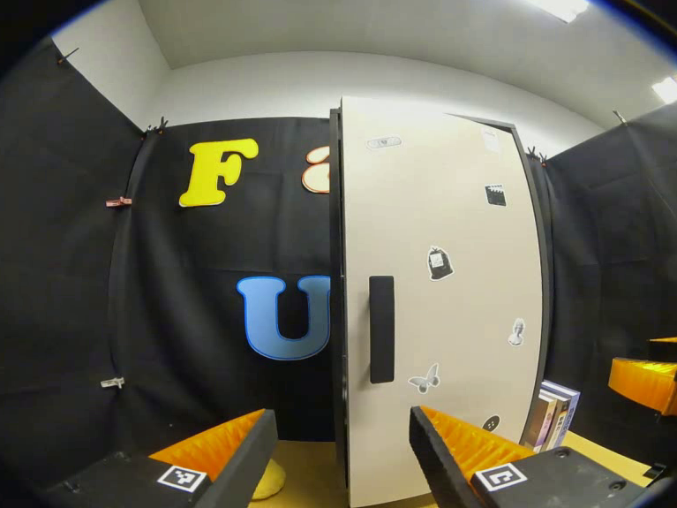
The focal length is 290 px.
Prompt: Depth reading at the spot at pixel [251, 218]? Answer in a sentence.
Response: It's about 34.4 inches away.

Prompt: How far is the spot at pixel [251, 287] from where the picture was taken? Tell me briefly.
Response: Roughly 32.7 inches.

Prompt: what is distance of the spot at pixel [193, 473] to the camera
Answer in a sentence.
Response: The spot at pixel [193, 473] sits about 2.4 inches away.

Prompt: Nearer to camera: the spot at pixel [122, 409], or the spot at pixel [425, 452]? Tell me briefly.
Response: the spot at pixel [425, 452]

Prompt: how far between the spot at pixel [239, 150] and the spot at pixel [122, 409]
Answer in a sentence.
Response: The distance is about 44.0 inches.

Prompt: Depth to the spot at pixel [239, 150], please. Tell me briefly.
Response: Depth: 36.0 inches.

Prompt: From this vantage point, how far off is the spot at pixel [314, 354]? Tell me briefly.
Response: 31.8 inches from the camera.

